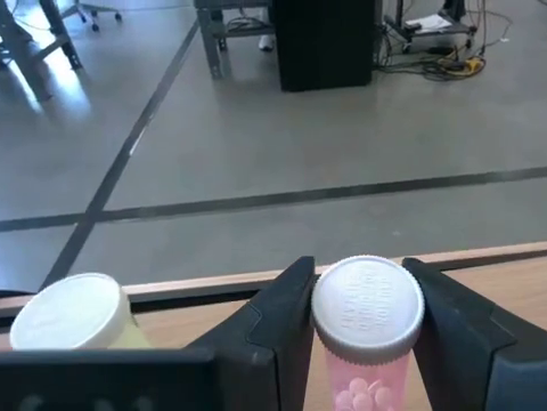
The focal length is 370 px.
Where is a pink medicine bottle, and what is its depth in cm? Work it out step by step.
Position in the image: (365, 331)
Edge pixels: (317, 332), (419, 332)
Size in the image = 419 - 317 = 102 px
Real size ≈ 2.2 cm
Distance = focal length * real size / size in the image = 370 * 2.2 / 102 = 8.0 cm
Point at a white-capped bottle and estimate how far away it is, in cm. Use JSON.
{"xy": [72, 314], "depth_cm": 9.8}
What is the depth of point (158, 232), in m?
1.472
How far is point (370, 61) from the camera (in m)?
2.288
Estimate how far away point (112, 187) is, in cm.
169.8
